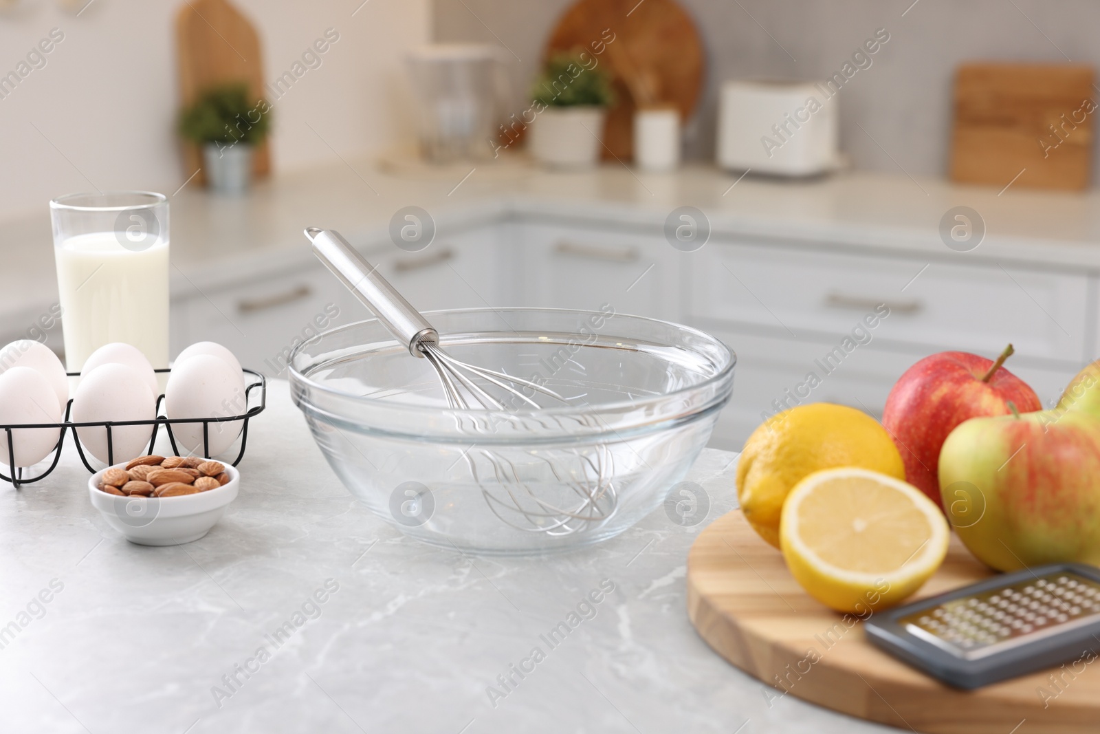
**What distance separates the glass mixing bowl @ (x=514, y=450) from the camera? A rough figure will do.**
Depth: 804mm.

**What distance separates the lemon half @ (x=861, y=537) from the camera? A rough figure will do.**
Depth: 748mm.

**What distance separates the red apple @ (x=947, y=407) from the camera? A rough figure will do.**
Depth: 828mm.

